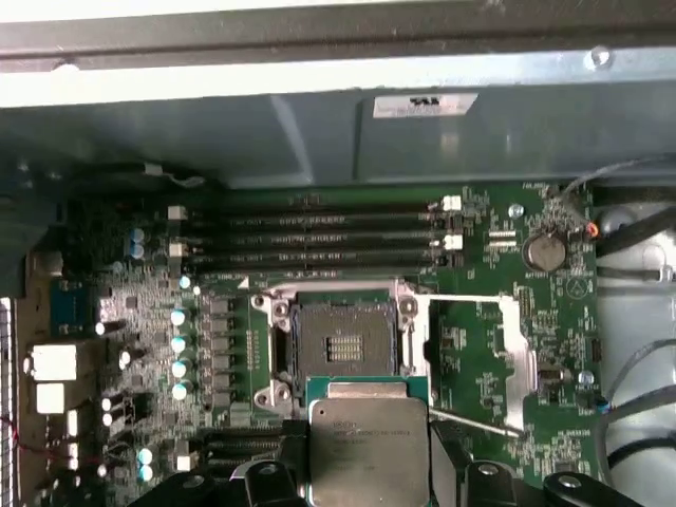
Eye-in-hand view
Question: distance from camera to the point at (227, 192)?
1) 5.2 in 2) 9.5 in
Answer: 2

Question: Can you tell how far the cpu cover @ (409, 322) is from the camera?
1) 2.3 in 2) 4.5 in 3) 9.0 in
Answer: 3

Question: Where along the depth axis is the point at (462, 27), counting from the camera?
1) 14.3 in 2) 5.6 in 3) 8.9 in 4) 3.5 in
Answer: 4

Question: Let me know whether the point at (526, 264) is farther from the camera than 4 in.
1) No 2) Yes
Answer: 2

Question: Tell me how far into the scene the point at (54, 99) sits, measured from the camera.
1) 2.2 in 2) 3.6 in
Answer: 2

Question: Let me know the depth of the point at (557, 467).
1) 9.1 in 2) 2.6 in 3) 16.8 in 4) 4.9 in
Answer: 1

Question: I want to know how far the point at (581, 225) is from the camera.
1) 5.9 in 2) 3.8 in 3) 9.2 in 4) 2.5 in
Answer: 3

Question: Distance of the point at (446, 220) from the lens?
1) 8.8 in 2) 41.6 in 3) 19.1 in
Answer: 1

